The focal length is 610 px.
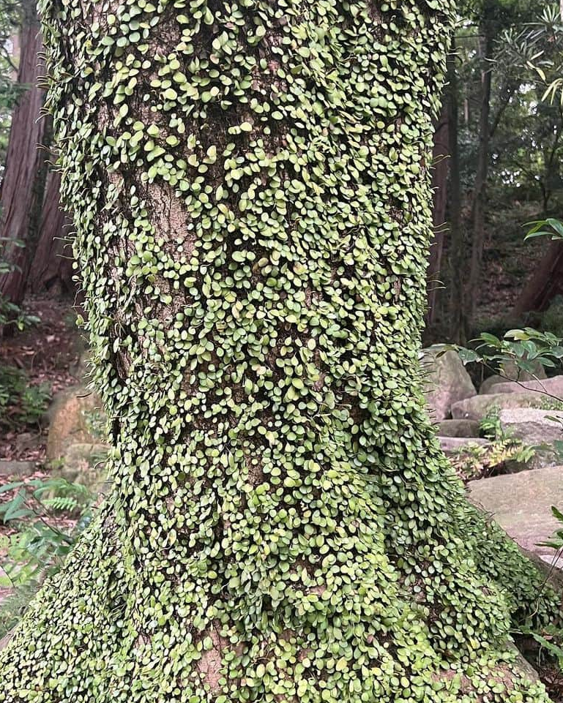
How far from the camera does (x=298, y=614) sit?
1.86m

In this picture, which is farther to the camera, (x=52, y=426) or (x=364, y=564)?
(x=52, y=426)

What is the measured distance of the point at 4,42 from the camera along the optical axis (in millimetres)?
8880

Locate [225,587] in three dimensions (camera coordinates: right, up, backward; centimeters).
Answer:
(-18, -77, -194)

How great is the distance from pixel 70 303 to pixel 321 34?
10404 mm

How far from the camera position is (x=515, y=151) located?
50.0 feet

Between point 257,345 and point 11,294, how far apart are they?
962cm

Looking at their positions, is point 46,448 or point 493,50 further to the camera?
point 493,50

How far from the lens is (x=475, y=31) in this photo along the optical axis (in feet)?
41.5

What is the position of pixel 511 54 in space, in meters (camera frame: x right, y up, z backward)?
(1.85, 2.39, -5.21)

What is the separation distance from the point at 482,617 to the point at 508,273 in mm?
14875

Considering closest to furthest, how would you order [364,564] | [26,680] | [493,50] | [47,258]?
[364,564] < [26,680] < [493,50] < [47,258]

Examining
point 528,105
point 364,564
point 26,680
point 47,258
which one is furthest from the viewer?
point 528,105

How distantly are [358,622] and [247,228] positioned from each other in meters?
1.30

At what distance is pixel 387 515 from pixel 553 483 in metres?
2.64

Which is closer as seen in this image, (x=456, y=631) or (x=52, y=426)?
(x=456, y=631)

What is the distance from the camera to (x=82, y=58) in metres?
2.09

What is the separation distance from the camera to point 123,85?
2.00 metres

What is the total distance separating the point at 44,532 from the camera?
12.1 ft

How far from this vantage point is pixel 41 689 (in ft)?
7.38

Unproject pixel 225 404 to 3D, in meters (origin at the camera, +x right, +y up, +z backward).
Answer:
(-0.18, -0.17, -1.94)

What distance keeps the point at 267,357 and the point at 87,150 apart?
94 cm

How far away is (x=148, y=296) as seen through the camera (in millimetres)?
2018
